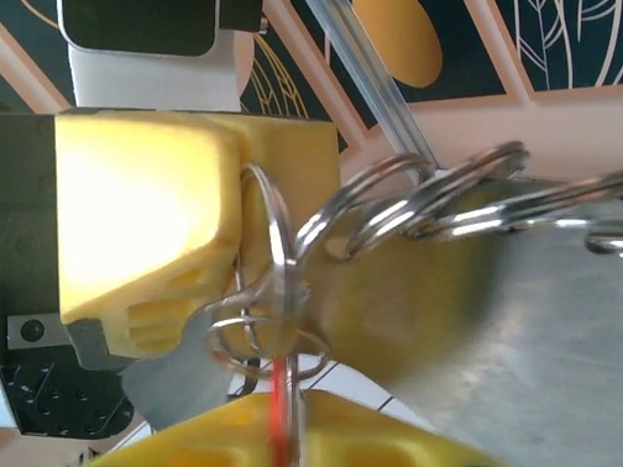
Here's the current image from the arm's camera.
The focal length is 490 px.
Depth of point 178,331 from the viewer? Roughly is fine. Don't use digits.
nine centimetres
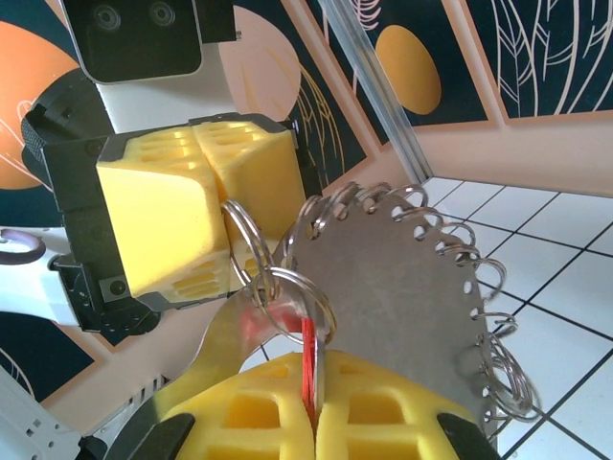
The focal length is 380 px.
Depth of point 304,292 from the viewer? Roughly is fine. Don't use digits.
eight centimetres
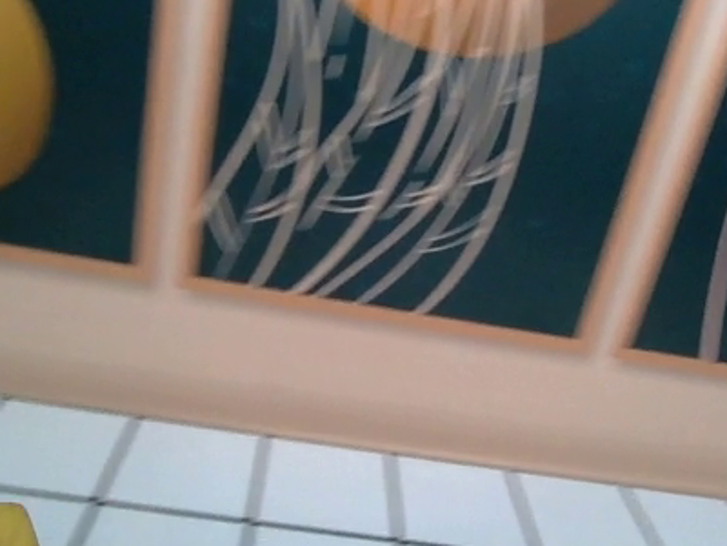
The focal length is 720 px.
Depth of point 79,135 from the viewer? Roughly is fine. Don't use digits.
fifty-one centimetres
